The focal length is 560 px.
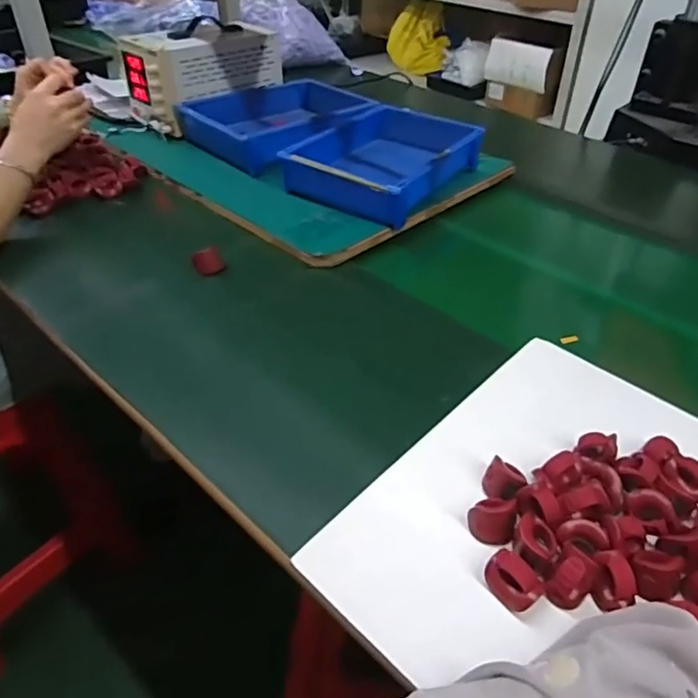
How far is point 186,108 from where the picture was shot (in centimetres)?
94.9

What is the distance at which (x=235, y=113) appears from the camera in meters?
1.043

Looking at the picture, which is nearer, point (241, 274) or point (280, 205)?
point (241, 274)

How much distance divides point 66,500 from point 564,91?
99.04 inches

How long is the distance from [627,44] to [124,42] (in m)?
1.032

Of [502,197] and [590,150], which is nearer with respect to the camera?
[502,197]

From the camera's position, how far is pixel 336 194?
806mm

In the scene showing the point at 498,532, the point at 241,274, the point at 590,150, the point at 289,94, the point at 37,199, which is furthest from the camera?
the point at 590,150

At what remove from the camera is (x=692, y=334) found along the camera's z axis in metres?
1.229

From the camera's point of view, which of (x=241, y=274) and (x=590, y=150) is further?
(x=590, y=150)

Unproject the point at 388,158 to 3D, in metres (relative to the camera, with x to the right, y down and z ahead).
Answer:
(0.074, -0.346, 0.994)

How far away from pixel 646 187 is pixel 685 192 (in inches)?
3.68

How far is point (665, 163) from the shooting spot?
113.0 cm

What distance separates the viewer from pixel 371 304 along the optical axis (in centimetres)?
67.2

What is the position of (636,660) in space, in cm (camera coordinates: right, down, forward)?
(16.9, 18.1, 32.4)

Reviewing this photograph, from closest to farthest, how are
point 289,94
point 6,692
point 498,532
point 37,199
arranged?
point 498,532, point 37,199, point 6,692, point 289,94

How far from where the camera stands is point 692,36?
3.604ft

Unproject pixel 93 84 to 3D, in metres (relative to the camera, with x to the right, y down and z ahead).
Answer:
(-0.472, -0.499, 1.070)

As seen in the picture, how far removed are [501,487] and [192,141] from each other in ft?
2.695

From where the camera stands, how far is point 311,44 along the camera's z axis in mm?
1425

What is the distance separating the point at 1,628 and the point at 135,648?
0.682 ft

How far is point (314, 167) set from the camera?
31.17 inches

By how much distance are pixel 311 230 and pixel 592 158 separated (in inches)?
33.64
